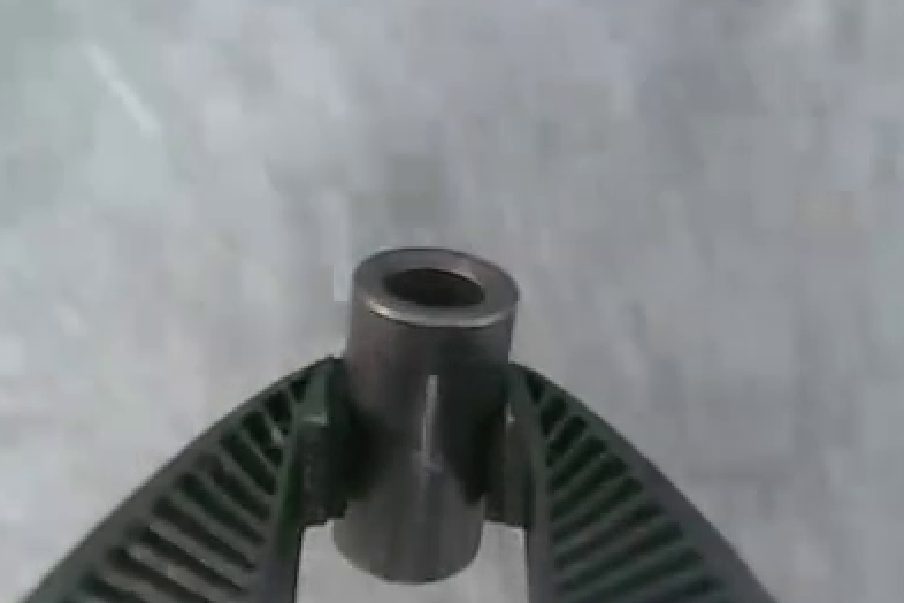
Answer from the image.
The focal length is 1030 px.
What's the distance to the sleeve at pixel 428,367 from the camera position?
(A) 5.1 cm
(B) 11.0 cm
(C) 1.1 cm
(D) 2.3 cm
(B) 11.0 cm
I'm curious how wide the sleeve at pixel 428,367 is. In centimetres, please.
1.7 cm
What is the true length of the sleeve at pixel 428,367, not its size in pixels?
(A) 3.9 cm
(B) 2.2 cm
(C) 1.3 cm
(A) 3.9 cm
